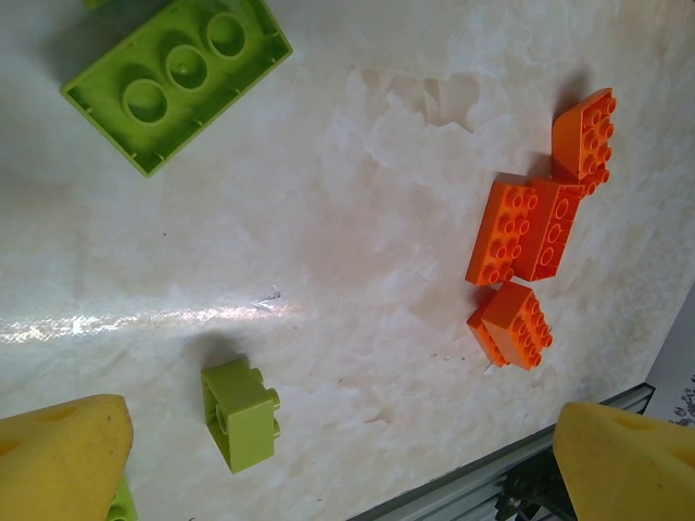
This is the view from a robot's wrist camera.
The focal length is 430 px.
The camera is separated from the surface at (662, 226) by 0.444 meters.
The camera is separated from the surface at (424, 326) by 0.264 meters.
The camera is separated from the surface at (310, 102) by 0.167 meters.
The camera is separated from the surface at (176, 295) by 0.164 meters.
The camera is separated from the surface at (402, 303) by 0.244 meters.
